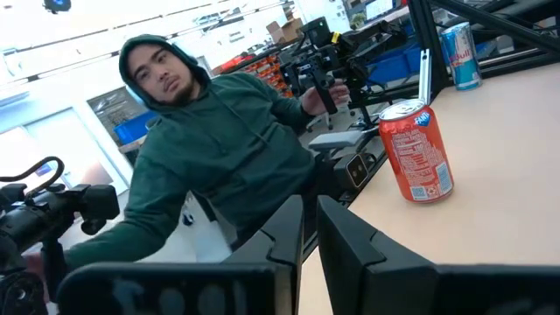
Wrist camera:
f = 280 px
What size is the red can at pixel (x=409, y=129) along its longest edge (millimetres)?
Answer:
My estimate is 120mm.
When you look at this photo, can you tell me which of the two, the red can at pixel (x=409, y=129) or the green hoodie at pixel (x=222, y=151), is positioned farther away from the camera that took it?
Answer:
The more distant is the green hoodie.
